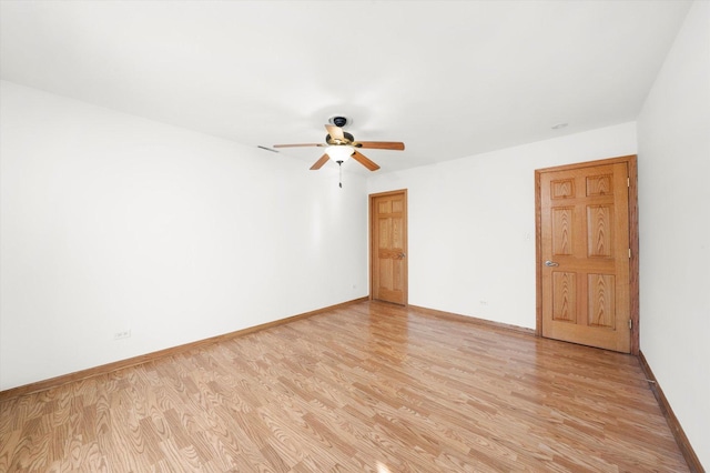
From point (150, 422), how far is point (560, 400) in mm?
3188

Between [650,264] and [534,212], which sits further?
[534,212]

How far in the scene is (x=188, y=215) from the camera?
316 centimetres

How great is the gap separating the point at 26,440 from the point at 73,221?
5.66 feet

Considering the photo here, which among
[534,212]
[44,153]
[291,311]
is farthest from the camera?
[291,311]

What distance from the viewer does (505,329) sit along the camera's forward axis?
368 centimetres

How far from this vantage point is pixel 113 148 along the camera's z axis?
2652mm

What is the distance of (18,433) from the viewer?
1778 millimetres

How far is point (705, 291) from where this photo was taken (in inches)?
54.0

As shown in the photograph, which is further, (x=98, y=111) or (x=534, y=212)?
(x=534, y=212)

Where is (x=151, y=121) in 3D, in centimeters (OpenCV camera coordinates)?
(-231, -130, 290)

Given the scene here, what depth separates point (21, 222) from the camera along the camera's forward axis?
2.20m

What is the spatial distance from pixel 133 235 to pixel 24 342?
1.17 metres

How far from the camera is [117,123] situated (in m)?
2.67

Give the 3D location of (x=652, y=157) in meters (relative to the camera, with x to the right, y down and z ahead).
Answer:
(2.70, -0.72, 2.32)

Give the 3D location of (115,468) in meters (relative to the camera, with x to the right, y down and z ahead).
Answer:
(-1.42, 1.37, 1.52)

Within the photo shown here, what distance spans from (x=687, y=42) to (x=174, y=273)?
4.71 m

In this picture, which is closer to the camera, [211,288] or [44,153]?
[44,153]

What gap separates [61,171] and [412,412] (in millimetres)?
3733

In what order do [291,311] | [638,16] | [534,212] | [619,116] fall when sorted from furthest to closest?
[291,311], [534,212], [619,116], [638,16]

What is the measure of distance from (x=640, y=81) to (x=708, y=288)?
1.88m

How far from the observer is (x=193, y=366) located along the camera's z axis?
8.89ft

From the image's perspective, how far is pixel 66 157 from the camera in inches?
94.4
